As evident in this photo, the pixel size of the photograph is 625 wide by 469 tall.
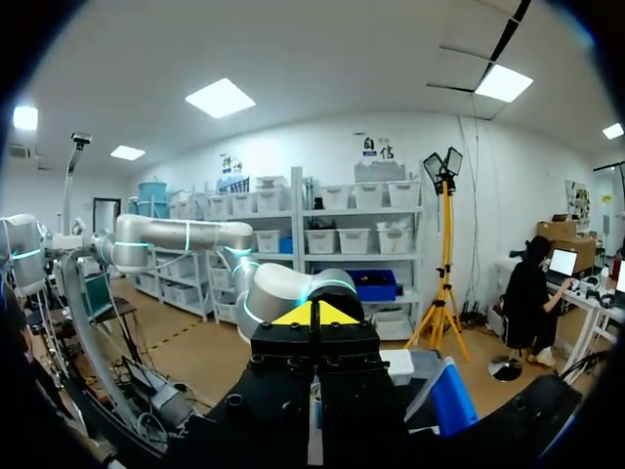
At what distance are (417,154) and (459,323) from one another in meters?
2.020

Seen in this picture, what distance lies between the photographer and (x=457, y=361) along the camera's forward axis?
1.248 metres

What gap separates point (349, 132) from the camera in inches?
90.84

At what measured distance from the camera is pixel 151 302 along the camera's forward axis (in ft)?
8.362

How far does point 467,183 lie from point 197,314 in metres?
3.976

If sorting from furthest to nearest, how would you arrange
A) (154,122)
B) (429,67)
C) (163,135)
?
(163,135)
(154,122)
(429,67)

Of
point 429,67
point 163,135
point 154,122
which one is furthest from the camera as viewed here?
point 163,135

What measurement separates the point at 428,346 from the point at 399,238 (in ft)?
3.749

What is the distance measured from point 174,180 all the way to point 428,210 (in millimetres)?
4034

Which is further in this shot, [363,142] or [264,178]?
[363,142]

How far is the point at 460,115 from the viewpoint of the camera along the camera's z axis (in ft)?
6.334

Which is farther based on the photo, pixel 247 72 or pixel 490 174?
pixel 490 174

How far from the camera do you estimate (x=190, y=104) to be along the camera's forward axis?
173.2 centimetres

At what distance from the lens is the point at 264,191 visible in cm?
206.9

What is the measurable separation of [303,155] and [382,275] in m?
1.697

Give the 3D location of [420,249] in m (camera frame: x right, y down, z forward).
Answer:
(1.079, 0.225, 1.951)

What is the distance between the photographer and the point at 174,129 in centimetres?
220.0

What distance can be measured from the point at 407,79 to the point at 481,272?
7.715 feet

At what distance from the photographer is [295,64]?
1406 millimetres

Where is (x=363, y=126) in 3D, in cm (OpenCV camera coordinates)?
(57.4, -123.9, 226.3)

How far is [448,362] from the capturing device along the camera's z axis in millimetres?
238

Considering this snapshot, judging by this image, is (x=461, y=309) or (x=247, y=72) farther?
(x=461, y=309)

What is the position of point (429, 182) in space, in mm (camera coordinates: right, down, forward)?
(1276, -520, 2057)
